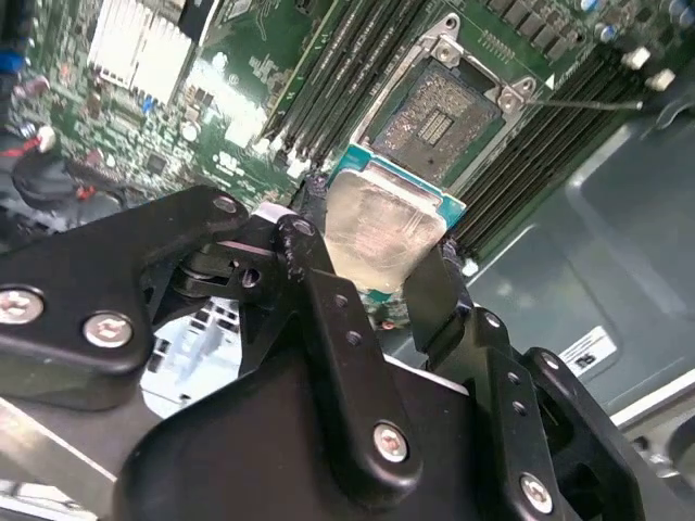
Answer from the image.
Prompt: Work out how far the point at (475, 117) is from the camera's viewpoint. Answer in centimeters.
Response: 24.6 centimetres

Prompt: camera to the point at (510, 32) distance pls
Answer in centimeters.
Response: 22.3 centimetres

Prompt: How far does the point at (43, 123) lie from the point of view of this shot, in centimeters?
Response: 25.4 centimetres

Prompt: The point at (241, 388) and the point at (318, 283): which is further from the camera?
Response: The point at (318, 283)

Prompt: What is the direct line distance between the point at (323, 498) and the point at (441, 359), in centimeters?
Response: 6.7 centimetres

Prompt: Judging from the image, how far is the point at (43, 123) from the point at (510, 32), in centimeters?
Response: 27.1 centimetres

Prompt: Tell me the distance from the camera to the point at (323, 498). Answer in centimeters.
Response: 5.8 centimetres

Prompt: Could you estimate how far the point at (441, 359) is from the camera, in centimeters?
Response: 11.7 centimetres

